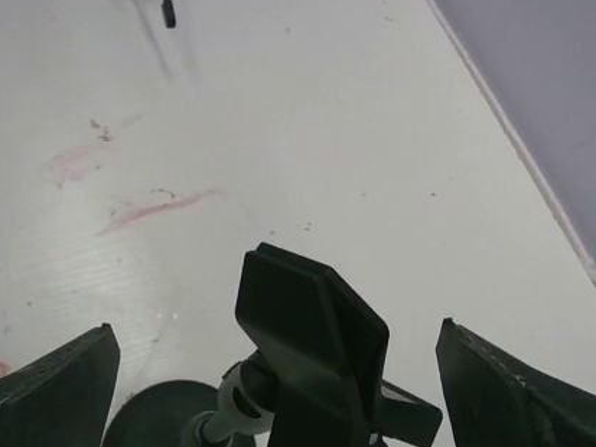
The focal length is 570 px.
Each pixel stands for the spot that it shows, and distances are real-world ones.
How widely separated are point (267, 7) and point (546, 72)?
30.4 centimetres

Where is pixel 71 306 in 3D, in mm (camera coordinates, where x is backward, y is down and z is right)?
(-422, 63, -170)

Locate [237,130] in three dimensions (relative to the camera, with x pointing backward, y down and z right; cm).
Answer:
(-53.9, -8.6, -5.7)

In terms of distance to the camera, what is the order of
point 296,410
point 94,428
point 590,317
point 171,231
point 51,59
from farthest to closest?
point 590,317, point 51,59, point 171,231, point 296,410, point 94,428

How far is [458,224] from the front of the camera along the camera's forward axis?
566 mm

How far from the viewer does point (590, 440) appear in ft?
0.235

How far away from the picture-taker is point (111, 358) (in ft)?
0.459

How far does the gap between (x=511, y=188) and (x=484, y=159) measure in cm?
4.3

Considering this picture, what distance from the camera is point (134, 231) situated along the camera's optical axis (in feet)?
1.522

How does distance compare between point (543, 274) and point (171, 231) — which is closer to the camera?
point (171, 231)

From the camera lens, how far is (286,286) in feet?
0.403

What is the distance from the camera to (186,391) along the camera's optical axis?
1.334 ft

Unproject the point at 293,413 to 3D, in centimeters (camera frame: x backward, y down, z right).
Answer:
(-14.9, 5.1, -0.1)

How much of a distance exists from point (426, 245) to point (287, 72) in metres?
0.224

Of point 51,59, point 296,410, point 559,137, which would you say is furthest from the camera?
point 559,137

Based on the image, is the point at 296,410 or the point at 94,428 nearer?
the point at 94,428

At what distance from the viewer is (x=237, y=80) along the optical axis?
0.566 meters

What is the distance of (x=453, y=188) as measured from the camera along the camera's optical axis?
0.586m

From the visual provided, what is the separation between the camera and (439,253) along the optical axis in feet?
1.781

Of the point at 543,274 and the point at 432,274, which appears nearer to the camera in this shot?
the point at 432,274

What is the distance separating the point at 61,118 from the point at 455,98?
41.2cm

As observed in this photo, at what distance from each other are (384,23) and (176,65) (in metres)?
0.256

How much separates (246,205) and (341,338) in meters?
0.390
